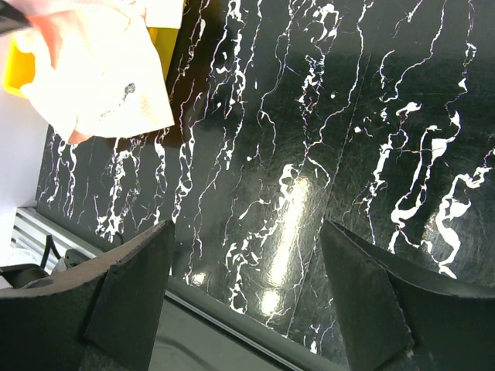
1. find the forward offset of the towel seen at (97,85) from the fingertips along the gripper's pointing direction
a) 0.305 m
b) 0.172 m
a) 0.305 m
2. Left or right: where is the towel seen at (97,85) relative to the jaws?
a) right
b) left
b) left
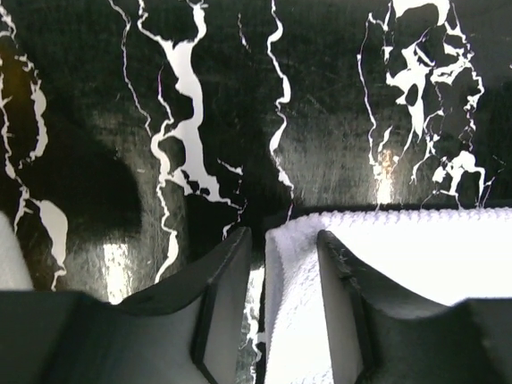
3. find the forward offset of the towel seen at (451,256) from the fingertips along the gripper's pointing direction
0.010 m
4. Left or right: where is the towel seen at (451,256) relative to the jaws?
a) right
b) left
a) right
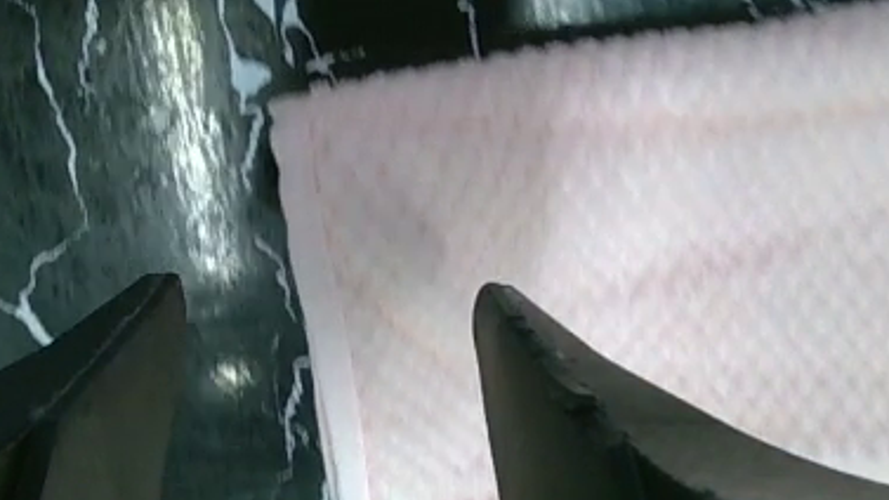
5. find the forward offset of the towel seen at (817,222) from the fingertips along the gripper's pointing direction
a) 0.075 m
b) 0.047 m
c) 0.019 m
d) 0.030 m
d) 0.030 m
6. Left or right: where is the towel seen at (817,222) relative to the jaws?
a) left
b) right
b) right
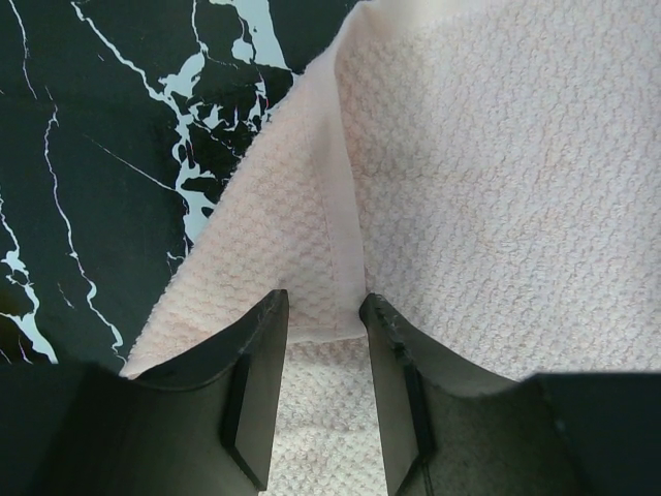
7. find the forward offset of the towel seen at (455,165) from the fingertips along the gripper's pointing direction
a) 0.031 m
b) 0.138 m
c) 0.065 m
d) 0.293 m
a) 0.031 m
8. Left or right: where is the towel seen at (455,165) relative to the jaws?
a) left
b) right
b) right
